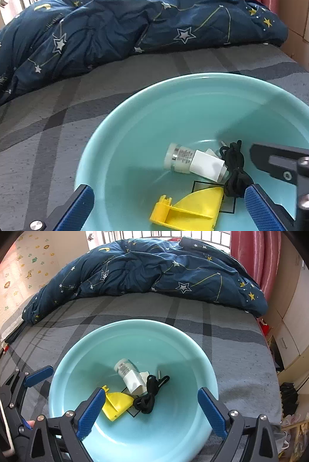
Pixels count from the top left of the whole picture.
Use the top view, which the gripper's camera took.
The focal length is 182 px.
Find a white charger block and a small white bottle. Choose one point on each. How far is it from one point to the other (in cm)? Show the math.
White charger block: at (208, 167), depth ≈ 21.4 cm
Small white bottle: at (179, 158), depth ≈ 22.9 cm
Offset across the image ≈ 3.5 cm
Depth offset = 22.9 − 21.4 = 1.5 cm
Straight-line distance = √(offset across the image² + depth offset²) = √(3.5² + 1.5²) = 3.8 cm
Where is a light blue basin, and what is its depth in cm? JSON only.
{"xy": [141, 112], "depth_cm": 22.3}
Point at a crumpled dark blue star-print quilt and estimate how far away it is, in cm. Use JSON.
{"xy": [111, 27], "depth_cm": 41.5}
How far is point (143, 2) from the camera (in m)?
0.364
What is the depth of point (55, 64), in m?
0.398
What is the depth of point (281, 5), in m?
0.809
